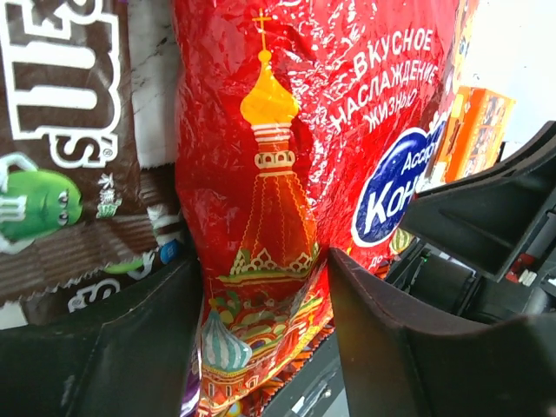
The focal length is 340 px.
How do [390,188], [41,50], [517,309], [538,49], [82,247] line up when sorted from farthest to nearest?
[538,49], [517,309], [390,188], [82,247], [41,50]

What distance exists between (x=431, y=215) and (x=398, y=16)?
0.506 feet

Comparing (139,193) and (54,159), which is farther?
(139,193)

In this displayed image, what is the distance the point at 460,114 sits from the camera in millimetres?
329

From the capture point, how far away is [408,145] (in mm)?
147

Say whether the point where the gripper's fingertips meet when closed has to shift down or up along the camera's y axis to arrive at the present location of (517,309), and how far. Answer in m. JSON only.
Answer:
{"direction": "down", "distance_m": 0.078}

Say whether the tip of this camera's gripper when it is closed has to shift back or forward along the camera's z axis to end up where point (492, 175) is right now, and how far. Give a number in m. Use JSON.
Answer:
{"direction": "forward", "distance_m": 0.068}

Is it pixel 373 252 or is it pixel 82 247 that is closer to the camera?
pixel 82 247

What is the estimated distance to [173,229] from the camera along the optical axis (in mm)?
128

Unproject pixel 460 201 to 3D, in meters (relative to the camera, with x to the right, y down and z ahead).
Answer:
(0.118, -0.008, 0.221)

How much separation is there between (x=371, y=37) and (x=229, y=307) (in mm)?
100

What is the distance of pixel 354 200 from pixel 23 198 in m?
0.106

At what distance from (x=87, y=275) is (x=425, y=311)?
0.092 meters

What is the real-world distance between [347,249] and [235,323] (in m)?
0.056

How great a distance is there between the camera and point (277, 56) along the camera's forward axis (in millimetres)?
89

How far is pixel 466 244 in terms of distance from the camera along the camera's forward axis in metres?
0.225

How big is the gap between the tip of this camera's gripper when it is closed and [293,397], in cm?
21.7

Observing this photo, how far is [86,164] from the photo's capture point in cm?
9.1

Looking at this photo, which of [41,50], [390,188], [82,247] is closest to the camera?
[41,50]

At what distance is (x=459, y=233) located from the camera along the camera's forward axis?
0.226 m

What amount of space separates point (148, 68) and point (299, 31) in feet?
0.171

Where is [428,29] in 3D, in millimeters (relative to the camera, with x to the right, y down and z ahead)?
(54, -66, 122)

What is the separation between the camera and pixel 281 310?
127 mm

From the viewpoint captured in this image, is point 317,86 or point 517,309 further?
point 517,309

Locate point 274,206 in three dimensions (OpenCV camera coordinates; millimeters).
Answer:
(-2, -2, 107)

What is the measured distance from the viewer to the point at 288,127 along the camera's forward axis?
0.098 metres

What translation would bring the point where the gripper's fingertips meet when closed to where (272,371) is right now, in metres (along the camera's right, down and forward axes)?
(0.003, 0.054, 0.005)
